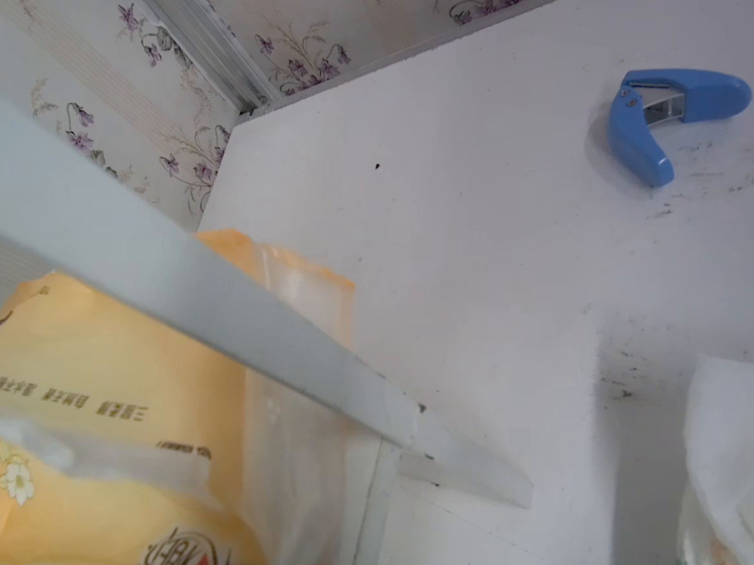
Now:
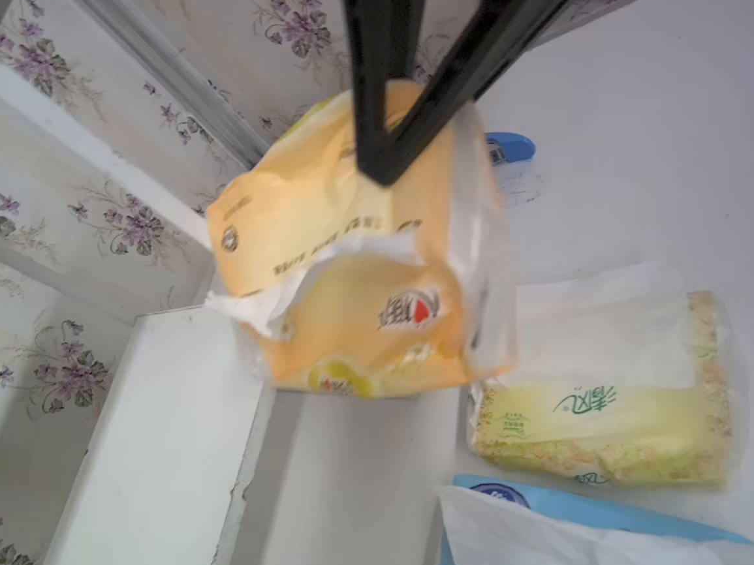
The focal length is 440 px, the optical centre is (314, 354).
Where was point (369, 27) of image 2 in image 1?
moved
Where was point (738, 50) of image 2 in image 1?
out of view
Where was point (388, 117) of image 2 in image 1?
moved
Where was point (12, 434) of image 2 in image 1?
out of view
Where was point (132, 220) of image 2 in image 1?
hidden
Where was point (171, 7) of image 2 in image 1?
out of view
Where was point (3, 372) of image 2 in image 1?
out of view
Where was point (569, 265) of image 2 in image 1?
out of view
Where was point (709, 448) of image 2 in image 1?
out of view
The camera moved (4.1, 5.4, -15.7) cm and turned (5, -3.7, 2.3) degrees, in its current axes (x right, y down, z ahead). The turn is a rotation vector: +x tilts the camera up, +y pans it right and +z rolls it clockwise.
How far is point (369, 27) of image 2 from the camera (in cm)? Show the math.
Match in image 1: it moved, so can't triangulate
Estimated depth ≈ 12.0 cm
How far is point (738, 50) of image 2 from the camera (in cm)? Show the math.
Match in image 1: out of view, so can't triangulate
Estimated depth ≈ 30.9 cm
